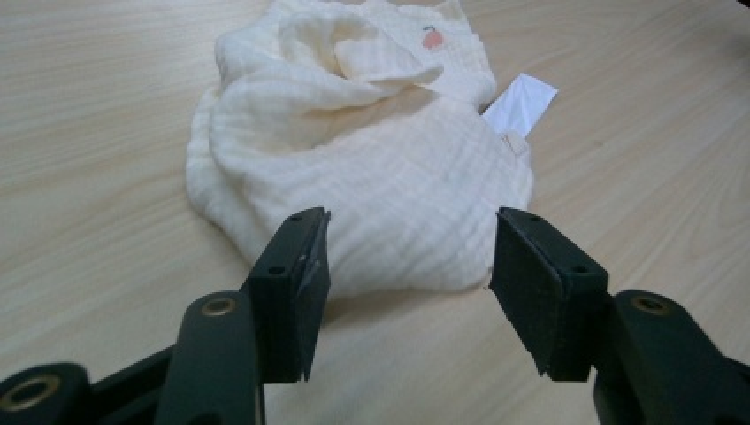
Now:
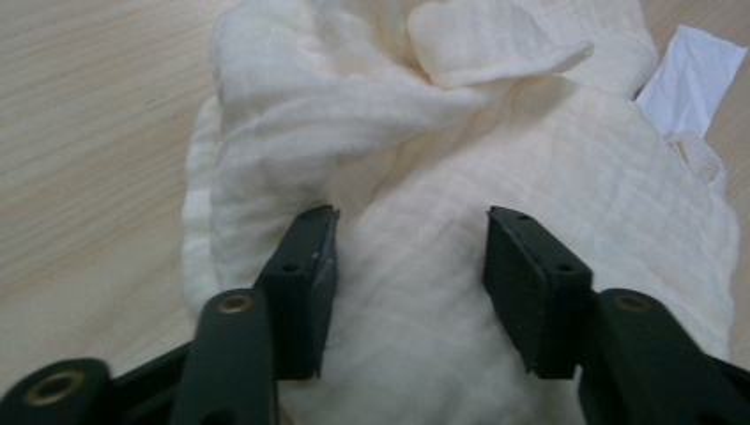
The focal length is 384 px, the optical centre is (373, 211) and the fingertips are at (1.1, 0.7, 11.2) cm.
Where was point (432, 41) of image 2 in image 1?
[349, 59]
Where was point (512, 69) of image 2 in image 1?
[394, 74]
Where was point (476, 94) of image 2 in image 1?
[375, 87]
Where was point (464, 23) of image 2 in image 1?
[367, 51]
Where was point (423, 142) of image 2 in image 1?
[347, 120]
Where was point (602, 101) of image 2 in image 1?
[454, 103]
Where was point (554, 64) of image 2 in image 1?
[418, 73]
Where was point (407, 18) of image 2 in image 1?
[334, 47]
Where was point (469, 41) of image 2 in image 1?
[370, 60]
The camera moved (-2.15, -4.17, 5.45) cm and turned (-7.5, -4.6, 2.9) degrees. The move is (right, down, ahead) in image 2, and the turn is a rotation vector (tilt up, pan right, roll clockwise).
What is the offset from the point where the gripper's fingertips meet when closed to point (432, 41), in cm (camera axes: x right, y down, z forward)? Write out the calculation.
Same point in image 1: (349, 59)
Lens distortion: small
Corrected for the turn = (349, 59) rotated by (7.5, 4.6, -2.9) degrees = (370, -1)
Disparity in x = 370 - 432 = -62 px
Pixels from centre = 370 - 373 = -3 px
Depth = (focal length * move right - pixels from centre * move ahead) / disparity = (384 * (-2.15) - (-3) * 5.45) / (-62) = (-825.6 - (-16.35)) / (-62) = -809.25 / (-62) = 13.1 cm
Right of the camera = (x - centre x) * depth / focal length = (432 - 373) * 13.1 / 384 = 2.0 cm
Down from the camera = (y - centre y) * depth / focal length = (41 - 211) * 13.1 / 384 = -5.8 cm
From the fingertips = (right, down, depth) - fingertips = (2.0, -5.8, 13.1) - (1.1, 0.7, 11.2) = (0.9, -6.5, 1.9) cm
If I closed now, would that point be between the fingertips? no
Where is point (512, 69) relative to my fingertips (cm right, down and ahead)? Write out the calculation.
Same point in image 1: (394, 74)
Lens distortion: small
Corrected for the turn = (394, 74) rotated by (7.5, 4.6, -2.9) degrees = (419, 11)
Disparity in x = 419 - 512 = -93 px
Pixels from centre = 419 - 373 = 46 px
Depth = (focal length * move right - pixels from centre * move ahead) / disparity = (384 * (-2.15) - 46 * 5.45) / (-93) = (-825.6 - 250.7) / (-93) = -1076.3 / (-93) = 11.6 cm
Right of the camera = (x - centre x) * depth / focal length = (512 - 373) * 11.6 / 384 = 4.2 cm
Down from the camera = (y - centre y) * depth / focal length = (69 - 211) * 11.6 / 384 = -4.3 cm
From the fingertips = (right, down, depth) - fingertips = (4.2, -4.3, 11.6) - (1.1, 0.7, 11.2) = (3.1, -5.0, 0.4) cm
If I closed now, would that point be between the fingertips? no
